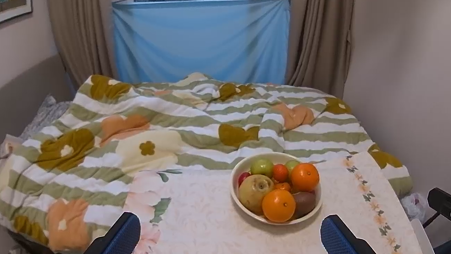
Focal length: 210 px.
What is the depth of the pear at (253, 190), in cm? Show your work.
Real size ≈ 7.0 cm
Opposite edges: (246, 209), (260, 174)
Size in the image = √((260 - 246)² + (209 - 174)²) = 38 px
Distance from the camera = focal length × real size / size in the image = 210 × 7.0 / 38 = 38.7 cm
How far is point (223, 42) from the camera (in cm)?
142.1
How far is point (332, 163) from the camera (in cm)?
54.5
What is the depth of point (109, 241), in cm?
7.8
